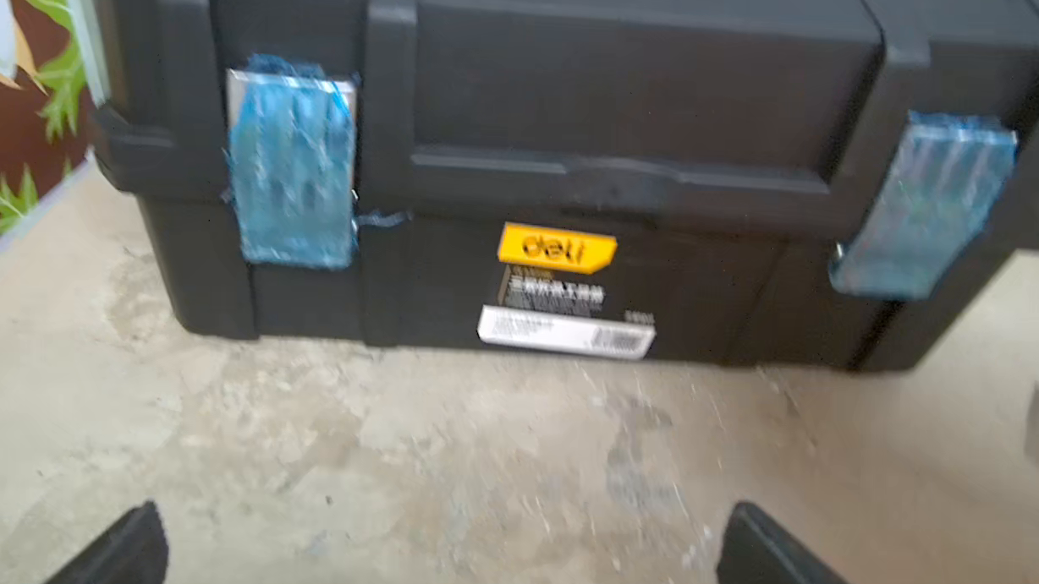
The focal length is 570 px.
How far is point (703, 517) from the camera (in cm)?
23.5
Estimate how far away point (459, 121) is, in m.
0.215
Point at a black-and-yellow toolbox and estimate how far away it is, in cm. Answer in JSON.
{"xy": [614, 131], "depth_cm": 21.9}
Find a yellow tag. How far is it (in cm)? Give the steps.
Position in the image: (541, 248)
Opposite edges: (501, 241), (612, 257)
Apparent span = √((612 − 501)² + (257 − 241)²) = 112 px
Physical span ≈ 5.0 cm
Depth = focal length × physical span ÷ apparent span = 570 × 5.0 ÷ 112 = 25.4 cm
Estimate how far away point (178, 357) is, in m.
0.277
